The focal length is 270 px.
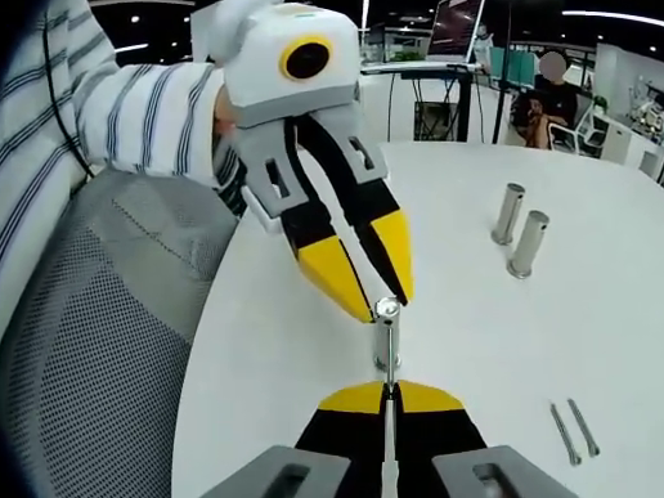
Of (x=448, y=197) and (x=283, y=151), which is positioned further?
(x=448, y=197)

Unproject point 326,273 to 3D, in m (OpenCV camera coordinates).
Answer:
(-0.003, 0.012, 0.130)

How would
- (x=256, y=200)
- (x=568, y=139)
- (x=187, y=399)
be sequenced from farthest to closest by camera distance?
(x=568, y=139), (x=187, y=399), (x=256, y=200)

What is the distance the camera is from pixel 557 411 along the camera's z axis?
0.111 metres

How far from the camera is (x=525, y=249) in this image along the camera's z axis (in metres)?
0.196

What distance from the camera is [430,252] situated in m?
0.255

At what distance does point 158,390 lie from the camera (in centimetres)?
18.5

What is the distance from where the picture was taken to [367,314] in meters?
0.130

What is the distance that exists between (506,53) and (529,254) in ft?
5.734

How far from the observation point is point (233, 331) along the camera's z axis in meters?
0.213

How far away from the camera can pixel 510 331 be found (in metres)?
0.171

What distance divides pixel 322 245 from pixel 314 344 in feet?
0.311

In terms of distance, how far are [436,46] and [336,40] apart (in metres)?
0.763

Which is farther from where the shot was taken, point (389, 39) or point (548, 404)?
point (389, 39)

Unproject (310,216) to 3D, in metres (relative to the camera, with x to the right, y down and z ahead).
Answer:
(-0.011, -0.016, 0.137)

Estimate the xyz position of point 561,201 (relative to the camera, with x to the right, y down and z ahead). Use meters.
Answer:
(0.350, -0.081, 0.308)

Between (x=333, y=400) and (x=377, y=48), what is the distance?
5.191 m

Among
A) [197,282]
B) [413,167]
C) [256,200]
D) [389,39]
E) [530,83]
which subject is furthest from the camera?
[389,39]

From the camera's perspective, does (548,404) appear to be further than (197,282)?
No

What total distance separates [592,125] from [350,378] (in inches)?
142.96

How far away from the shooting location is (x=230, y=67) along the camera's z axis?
112 mm

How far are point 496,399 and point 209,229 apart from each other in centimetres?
33.6

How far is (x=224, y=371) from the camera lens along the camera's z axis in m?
0.184
